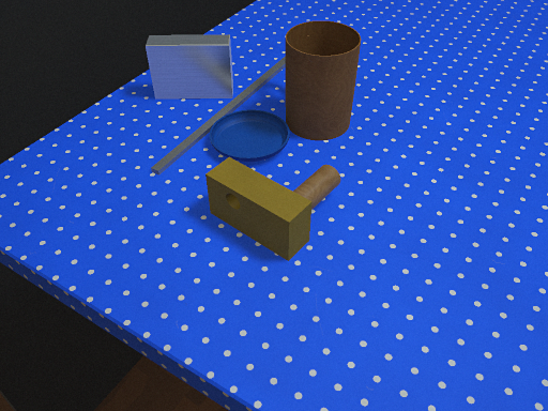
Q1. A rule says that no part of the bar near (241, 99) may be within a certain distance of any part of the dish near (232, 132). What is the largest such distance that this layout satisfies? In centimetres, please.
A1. About 0.8 cm

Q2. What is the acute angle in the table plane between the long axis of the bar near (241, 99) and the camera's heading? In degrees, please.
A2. About 32°

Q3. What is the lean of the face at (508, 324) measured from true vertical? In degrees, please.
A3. About 90°

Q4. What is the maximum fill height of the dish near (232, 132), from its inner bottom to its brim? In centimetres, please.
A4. About 1.0 cm

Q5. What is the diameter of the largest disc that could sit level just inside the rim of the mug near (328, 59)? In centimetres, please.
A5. About 7.1 cm

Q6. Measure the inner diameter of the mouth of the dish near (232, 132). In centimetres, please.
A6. About 7.9 cm

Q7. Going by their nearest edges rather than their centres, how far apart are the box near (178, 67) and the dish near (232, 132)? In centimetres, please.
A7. About 4.5 cm

